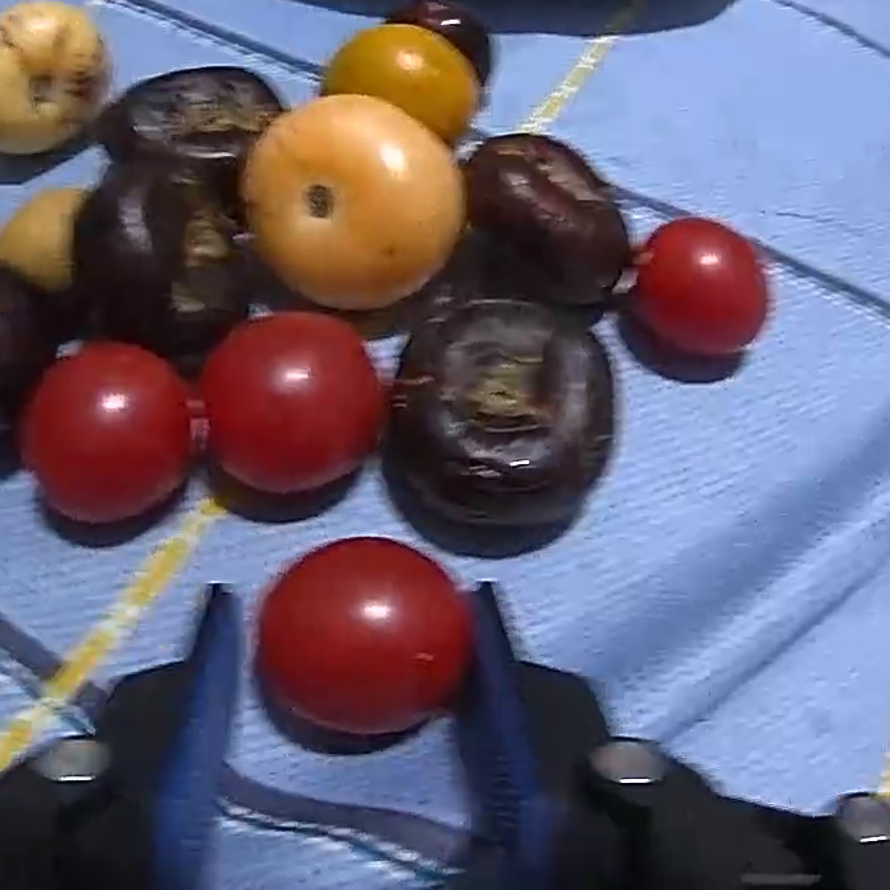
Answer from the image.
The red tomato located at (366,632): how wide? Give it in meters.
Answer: 0.030 m
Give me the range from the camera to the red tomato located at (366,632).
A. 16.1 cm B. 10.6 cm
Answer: B
